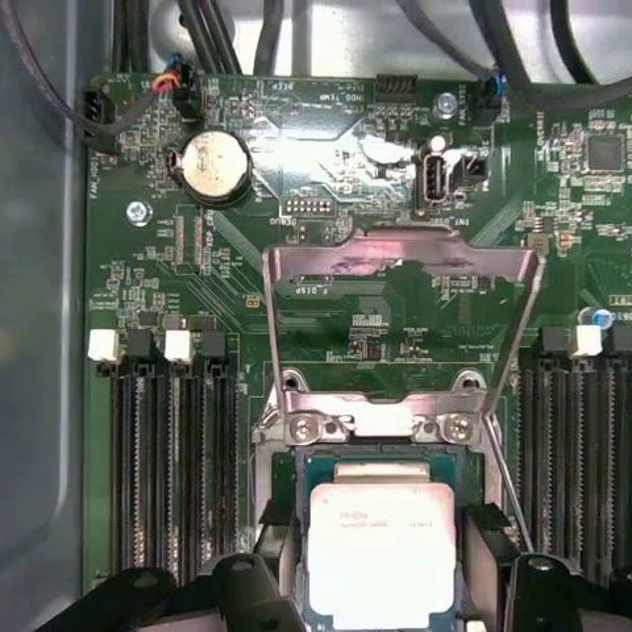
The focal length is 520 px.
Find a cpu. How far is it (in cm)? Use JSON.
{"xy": [379, 528], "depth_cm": 14.8}
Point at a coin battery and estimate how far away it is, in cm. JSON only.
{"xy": [211, 163], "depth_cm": 15.6}
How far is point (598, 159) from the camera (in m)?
0.167
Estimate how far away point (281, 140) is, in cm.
16.3
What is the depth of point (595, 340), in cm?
14.7
